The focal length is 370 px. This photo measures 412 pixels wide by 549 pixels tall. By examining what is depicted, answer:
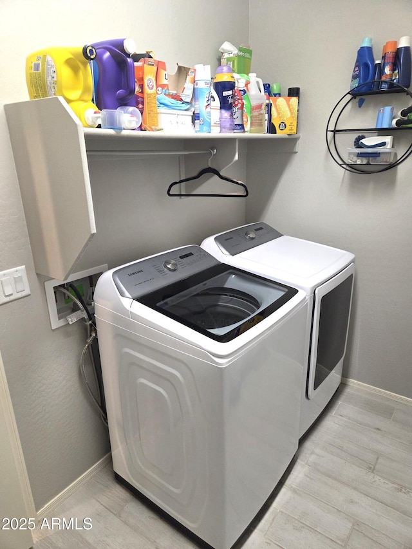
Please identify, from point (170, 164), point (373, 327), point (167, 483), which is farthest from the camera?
point (373, 327)

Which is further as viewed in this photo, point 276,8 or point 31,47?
point 276,8

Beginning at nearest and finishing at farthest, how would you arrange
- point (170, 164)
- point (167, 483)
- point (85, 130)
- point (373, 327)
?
point (85, 130)
point (167, 483)
point (170, 164)
point (373, 327)

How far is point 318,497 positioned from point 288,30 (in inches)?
97.4

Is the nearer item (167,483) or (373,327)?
(167,483)

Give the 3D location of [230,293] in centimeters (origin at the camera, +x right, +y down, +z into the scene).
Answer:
(11, 9, 170)

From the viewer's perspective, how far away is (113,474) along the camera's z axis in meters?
1.87

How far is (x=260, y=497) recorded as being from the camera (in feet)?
5.13

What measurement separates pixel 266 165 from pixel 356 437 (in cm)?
172

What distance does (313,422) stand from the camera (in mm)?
2045

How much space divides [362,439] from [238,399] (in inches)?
47.0

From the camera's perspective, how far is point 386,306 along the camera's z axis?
87.0 inches

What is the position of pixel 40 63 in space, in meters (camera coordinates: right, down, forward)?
(-0.51, -0.66, 1.15)

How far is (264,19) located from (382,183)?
1198mm

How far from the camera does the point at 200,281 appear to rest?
5.45ft

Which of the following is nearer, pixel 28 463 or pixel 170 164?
pixel 28 463

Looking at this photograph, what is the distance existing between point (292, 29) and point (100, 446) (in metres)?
2.50

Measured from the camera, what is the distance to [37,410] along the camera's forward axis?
5.05 feet

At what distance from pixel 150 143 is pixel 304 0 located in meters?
1.20

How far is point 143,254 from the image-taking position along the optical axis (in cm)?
189

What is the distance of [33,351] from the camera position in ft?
4.85

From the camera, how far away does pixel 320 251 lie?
6.79 ft

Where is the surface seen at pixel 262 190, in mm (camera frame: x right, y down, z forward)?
(380, -565, 2506)
